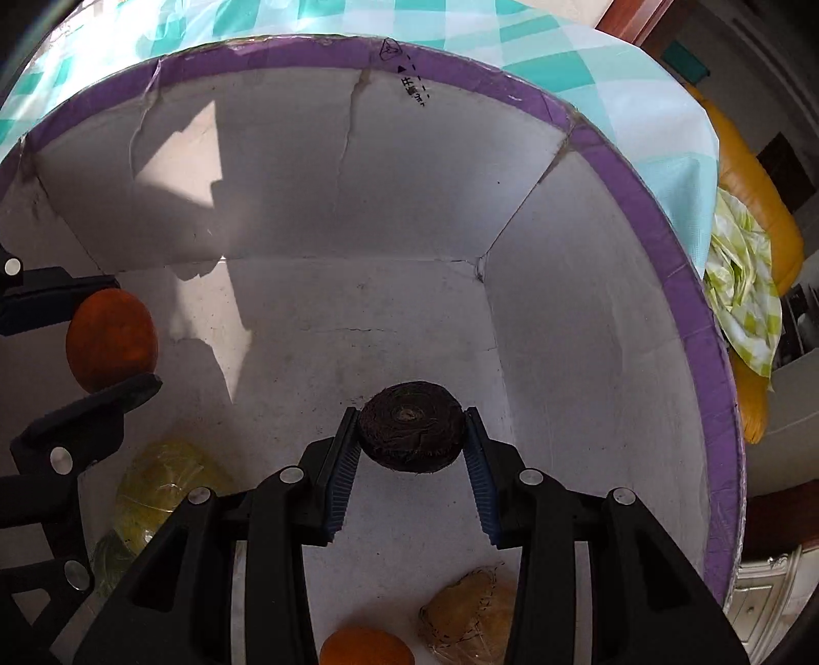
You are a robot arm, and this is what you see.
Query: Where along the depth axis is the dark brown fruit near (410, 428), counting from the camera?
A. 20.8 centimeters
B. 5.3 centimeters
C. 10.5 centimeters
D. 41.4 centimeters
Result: C
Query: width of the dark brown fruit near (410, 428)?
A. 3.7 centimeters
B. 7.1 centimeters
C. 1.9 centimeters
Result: A
